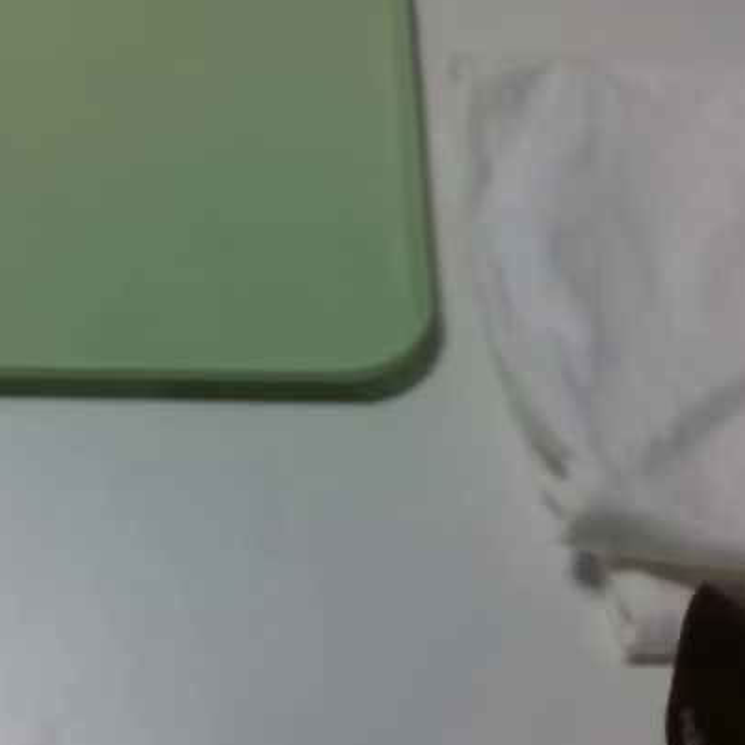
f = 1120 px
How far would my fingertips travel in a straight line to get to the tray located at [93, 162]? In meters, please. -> About 0.342 meters.
